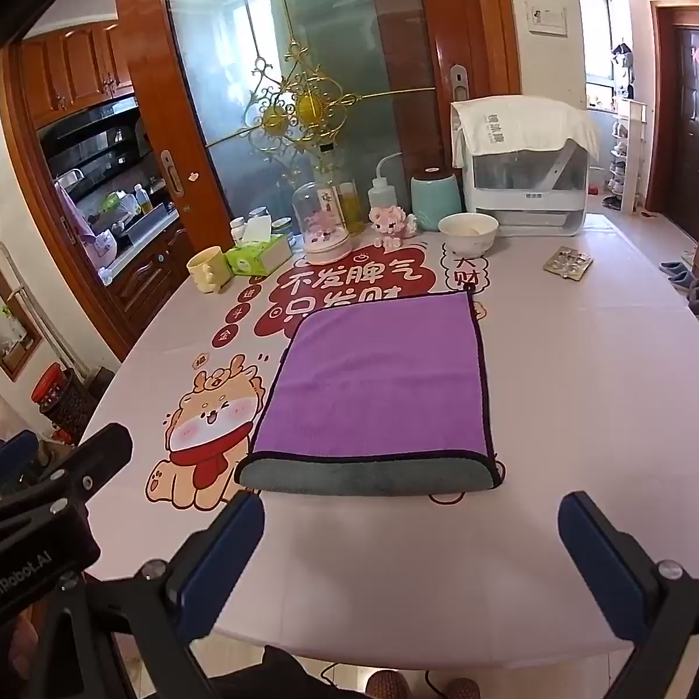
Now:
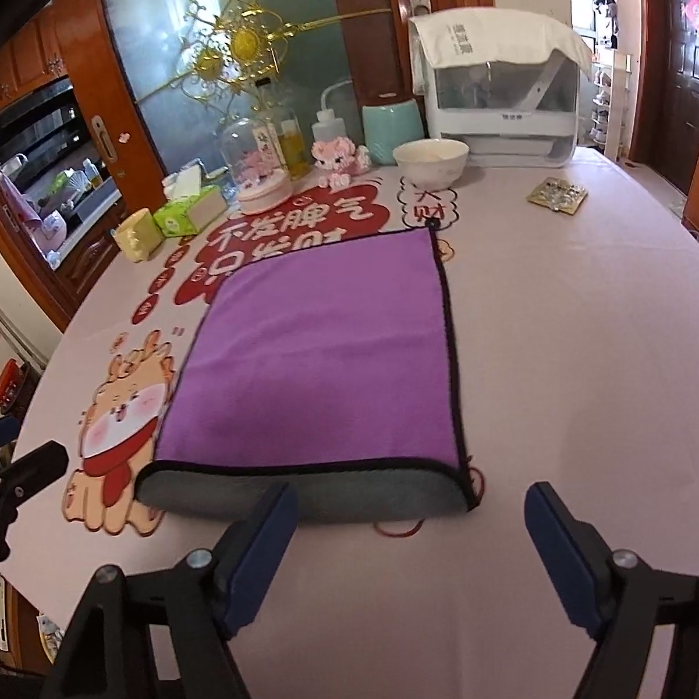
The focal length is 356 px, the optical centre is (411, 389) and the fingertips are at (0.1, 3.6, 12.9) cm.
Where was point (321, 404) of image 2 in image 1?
[392, 415]
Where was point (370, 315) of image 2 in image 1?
[426, 358]
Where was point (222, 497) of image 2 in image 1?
[317, 478]
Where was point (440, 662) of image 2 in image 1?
[475, 593]
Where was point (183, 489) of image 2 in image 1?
[283, 472]
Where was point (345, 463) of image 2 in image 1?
[412, 454]
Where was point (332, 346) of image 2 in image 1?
[399, 377]
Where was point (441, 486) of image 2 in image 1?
[477, 470]
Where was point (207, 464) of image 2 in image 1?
[304, 454]
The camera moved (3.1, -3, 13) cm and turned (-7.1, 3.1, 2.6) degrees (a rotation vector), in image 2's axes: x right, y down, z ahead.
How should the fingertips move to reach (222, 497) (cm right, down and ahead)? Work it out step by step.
In image 1: (317, 478)
Lens distortion: too large to triangulate
Depth by eye ≈ 24.3 cm
Right of the camera ≈ -14.9 cm
Down from the camera ≈ 8.6 cm
Offset = (right, down, depth) - fingertips = (-14.9, 8.6, 24.3) - (0.1, 3.6, 12.9) = (-15.0, 5.0, 11.4) cm
Between the fingers? no
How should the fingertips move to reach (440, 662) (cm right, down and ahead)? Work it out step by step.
In image 1: (475, 593)
Lens distortion: too large to triangulate
Depth by eye ≈ 17.8 cm
Right of the camera ≈ 1.9 cm
Down from the camera ≈ 17.5 cm
Offset = (right, down, depth) - fingertips = (1.9, 17.5, 17.8) - (0.1, 3.6, 12.9) = (1.8, 13.9, 4.9) cm
Between the fingers? no
